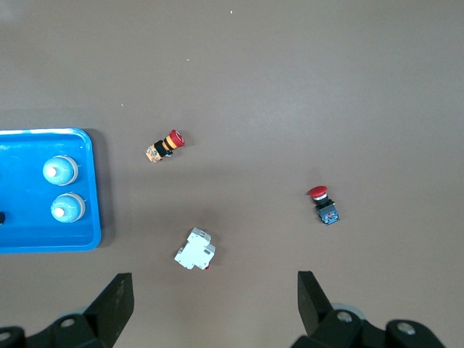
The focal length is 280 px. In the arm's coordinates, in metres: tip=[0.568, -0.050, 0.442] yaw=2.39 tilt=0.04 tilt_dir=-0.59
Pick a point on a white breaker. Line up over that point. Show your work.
White breaker: at (195, 250)
Going straight down, the gripper lands at: (234, 177)
Offset right in the picture ~ -0.082 m
Offset up in the picture ~ -0.151 m
Picture right, in the arm's axes = (cos(yaw), sin(yaw)) = (cos(2.39), sin(2.39)) = (-0.731, 0.683)
Picture up, in the arm's axes = (-sin(yaw), cos(yaw)) = (-0.683, -0.731)
Move = offset right * picture right + offset up * picture up = -0.082 * (-0.731, 0.683) + (-0.151) * (-0.683, -0.731) = (0.163, 0.054) m
Goal = tip + move = (0.568, -0.050) + (0.163, 0.054) = (0.731, 0.004) m
Length of the move = sqrt(0.163**2 + 0.054**2) = 0.172 m
Lined up already (within 0.02 m)? 0.172 >= 0.02, so no
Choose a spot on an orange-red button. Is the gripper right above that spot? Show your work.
Orange-red button: at (166, 144)
Going straight down, the gripper lands at: (234, 177)
Offset right in the picture ~ -0.136 m
Offset up in the picture ~ 0.073 m
Picture right, in the arm's axes = (cos(yaw), sin(yaw)) = (cos(2.39), sin(2.39)) = (-0.731, 0.683)
Picture up, in the arm's axes = (-sin(yaw), cos(yaw)) = (-0.683, -0.731)
Move = offset right * picture right + offset up * picture up = -0.136 * (-0.731, 0.683) + 0.073 * (-0.683, -0.731) = (0.050, -0.146) m
Goal = tip + move = (0.568, -0.050) + (0.050, -0.146) = (0.618, -0.196) m
Length of the move = sqrt(0.050**2 + (-0.146)**2) = 0.154 m
Lined up (within 0.02 m)? 0.154 >= 0.02, so no
